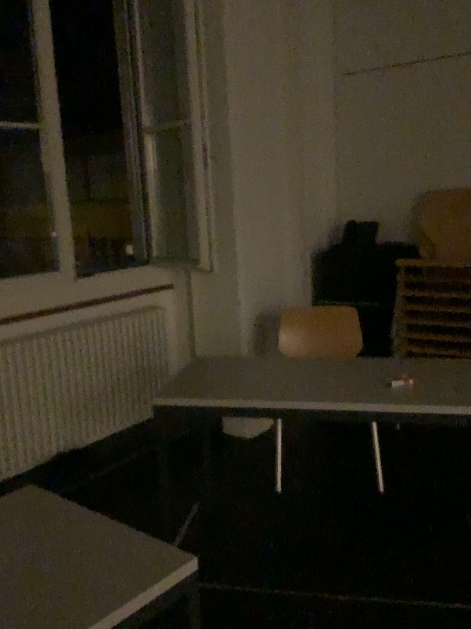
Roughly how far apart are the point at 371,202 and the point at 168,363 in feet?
5.55

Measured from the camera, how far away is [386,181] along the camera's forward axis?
13.7ft

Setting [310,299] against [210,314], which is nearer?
[210,314]

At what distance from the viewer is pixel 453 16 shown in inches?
148

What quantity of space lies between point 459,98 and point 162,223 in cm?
188

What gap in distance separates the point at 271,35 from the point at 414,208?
53.4 inches

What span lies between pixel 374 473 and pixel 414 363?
25.5 inches

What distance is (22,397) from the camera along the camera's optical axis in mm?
3077

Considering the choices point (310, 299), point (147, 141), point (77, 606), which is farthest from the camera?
point (310, 299)

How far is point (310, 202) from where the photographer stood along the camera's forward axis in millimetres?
4288

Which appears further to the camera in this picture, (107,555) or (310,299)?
(310,299)

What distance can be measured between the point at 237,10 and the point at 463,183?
1636mm

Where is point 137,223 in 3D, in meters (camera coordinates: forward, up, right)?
(3.87, 0.54, -0.58)

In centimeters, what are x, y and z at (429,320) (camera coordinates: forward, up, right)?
(360, -4, 106)

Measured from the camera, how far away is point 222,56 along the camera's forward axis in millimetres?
3418

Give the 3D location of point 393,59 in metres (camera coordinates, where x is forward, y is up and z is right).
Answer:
(4.01, 1.57, 0.97)

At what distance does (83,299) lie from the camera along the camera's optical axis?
3490 mm

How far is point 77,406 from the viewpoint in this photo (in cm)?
337

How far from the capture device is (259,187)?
385 centimetres

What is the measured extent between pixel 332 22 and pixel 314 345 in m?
2.19

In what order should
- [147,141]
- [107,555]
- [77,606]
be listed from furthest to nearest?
[147,141], [107,555], [77,606]

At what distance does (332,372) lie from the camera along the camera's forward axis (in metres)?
2.75

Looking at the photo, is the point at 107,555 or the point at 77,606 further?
the point at 107,555
